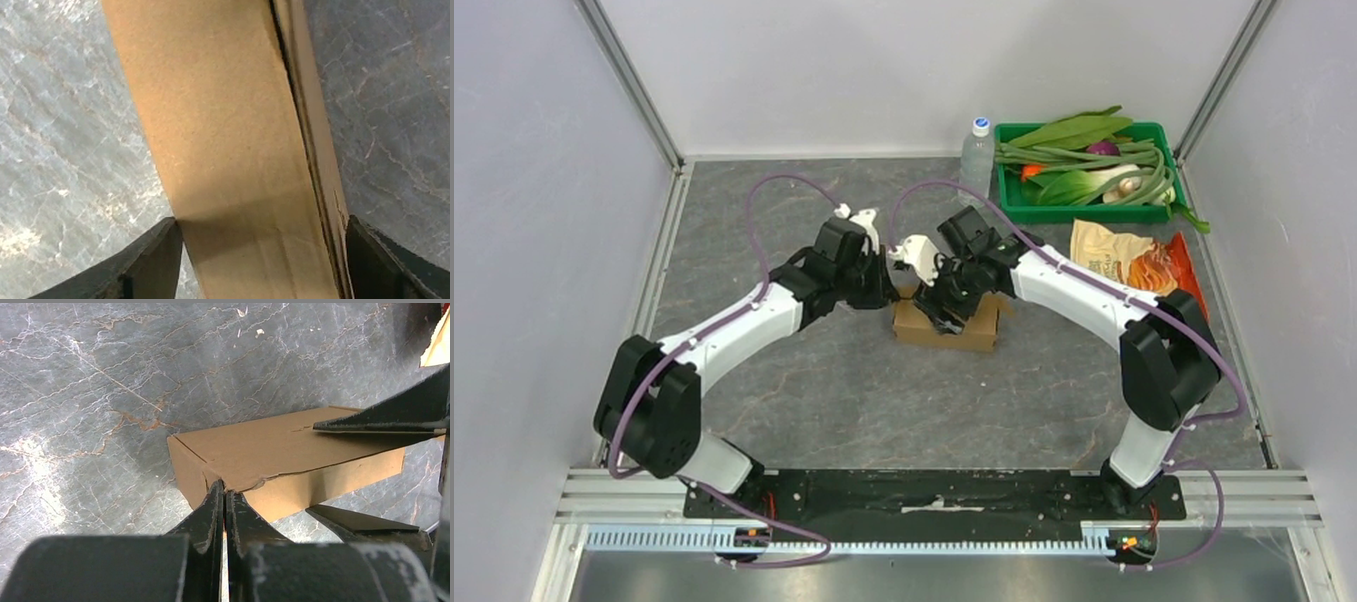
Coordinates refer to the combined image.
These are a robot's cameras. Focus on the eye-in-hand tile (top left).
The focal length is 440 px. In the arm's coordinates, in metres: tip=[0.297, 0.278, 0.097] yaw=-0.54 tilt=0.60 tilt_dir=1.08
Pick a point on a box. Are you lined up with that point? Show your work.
Box: pixel (236, 184)
Where the gripper would land, going straight down: (262, 226)
Error right in the picture ≈ -0.006 m
Error up in the picture ≈ 0.020 m
Picture right, in the arm's axes = (cos(yaw), sin(yaw)) = (cos(-0.54), sin(-0.54)) = (0.858, -0.514)
Picture up, in the arm's axes = (-sin(yaw), cos(yaw)) = (0.514, 0.858)
Move = error right * picture right + error up * picture up = -0.006 * (0.858, -0.514) + 0.020 * (0.514, 0.858) = (0.005, 0.020) m
Goal = tip + move = (0.297, 0.278) + (0.005, 0.020) = (0.302, 0.298) m
Length of the move = sqrt(0.005^2 + 0.020^2) = 0.021 m
Lined up (within 0.02 m)? 0.021 >= 0.02, so no
